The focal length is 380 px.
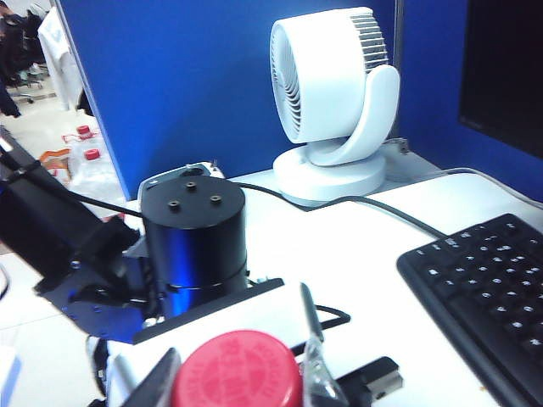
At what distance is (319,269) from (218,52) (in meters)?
0.462

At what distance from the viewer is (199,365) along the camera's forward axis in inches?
3.37

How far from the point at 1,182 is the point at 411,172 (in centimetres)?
67.0

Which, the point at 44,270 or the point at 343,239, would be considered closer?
the point at 44,270

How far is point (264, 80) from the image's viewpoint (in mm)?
754

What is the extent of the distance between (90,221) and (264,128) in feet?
1.800

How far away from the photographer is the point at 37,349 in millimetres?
418

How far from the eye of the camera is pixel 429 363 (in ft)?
1.115

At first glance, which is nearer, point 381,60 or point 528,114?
point 528,114

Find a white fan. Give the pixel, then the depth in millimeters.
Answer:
(335,102), 573 millimeters

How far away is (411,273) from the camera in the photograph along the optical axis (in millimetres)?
417

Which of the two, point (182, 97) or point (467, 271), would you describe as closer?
point (467, 271)

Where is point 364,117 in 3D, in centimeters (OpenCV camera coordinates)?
(13.3, -12.8, 58.4)

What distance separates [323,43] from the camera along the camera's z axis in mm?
556

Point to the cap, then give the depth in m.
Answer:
(238, 373), 0.084 m

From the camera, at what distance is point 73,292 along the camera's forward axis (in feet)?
0.935

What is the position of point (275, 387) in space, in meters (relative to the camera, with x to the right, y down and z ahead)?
(0.000, 0.039, 0.081)

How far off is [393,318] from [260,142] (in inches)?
20.24

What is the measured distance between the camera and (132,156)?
0.760 meters
